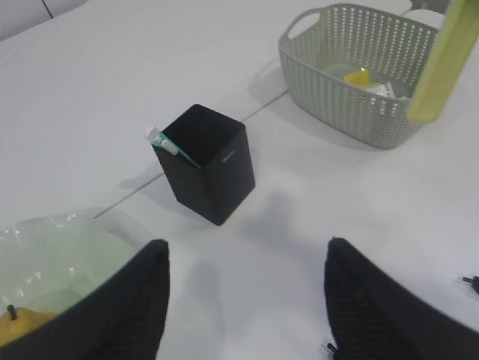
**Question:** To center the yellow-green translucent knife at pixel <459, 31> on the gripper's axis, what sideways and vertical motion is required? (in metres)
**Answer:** It's 0.082 metres right and 0.071 metres up.

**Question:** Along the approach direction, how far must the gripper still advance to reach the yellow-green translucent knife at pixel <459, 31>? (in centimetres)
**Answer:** Approximately 5.2 centimetres.

